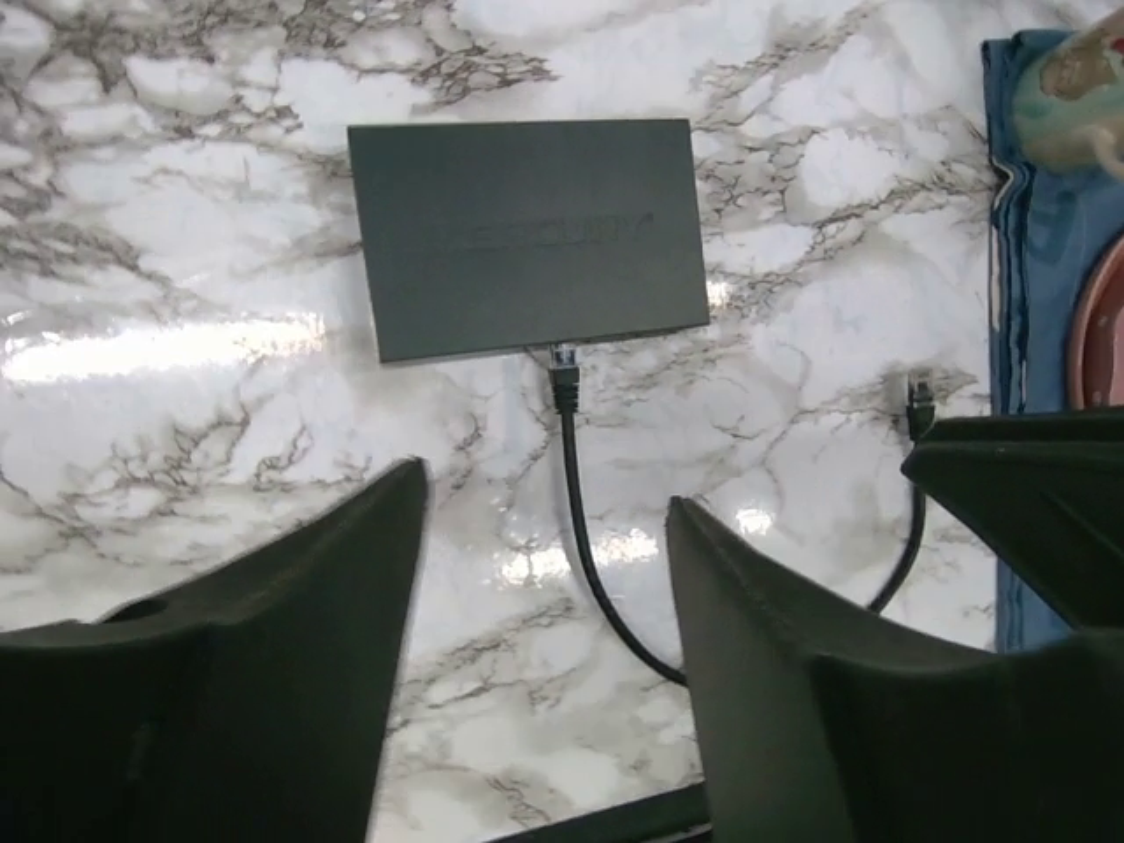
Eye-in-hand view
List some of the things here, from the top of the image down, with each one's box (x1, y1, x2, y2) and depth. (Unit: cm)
1. ceramic mug: [1012, 9, 1124, 181]; 37.9 cm
2. blue cloth: [982, 30, 1124, 652]; 41.5 cm

